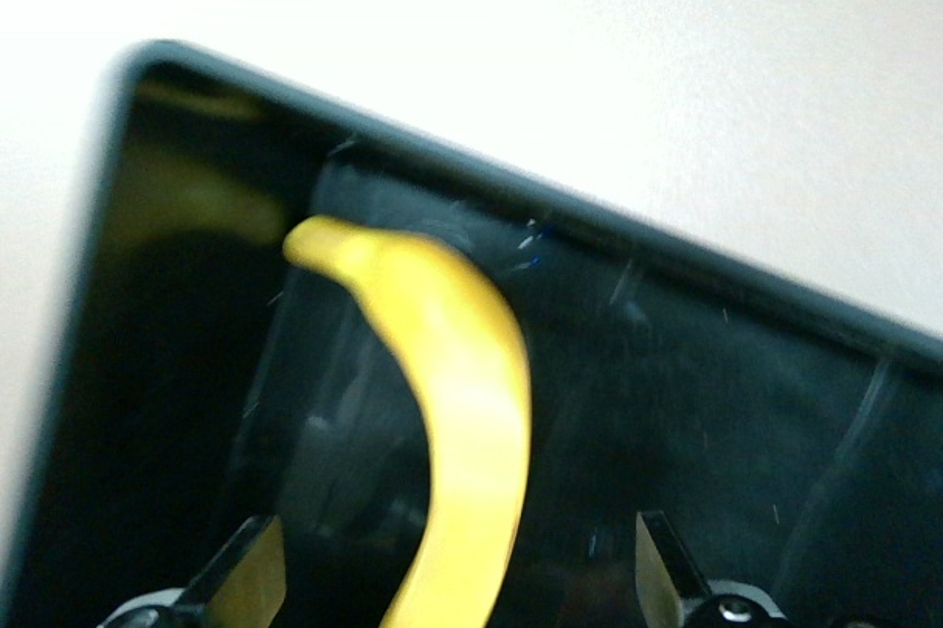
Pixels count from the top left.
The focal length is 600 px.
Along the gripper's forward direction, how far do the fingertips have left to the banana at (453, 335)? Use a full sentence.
Counting only the direction the gripper points, the banana at (453, 335) is ahead of the jaw tips by 3.3cm.
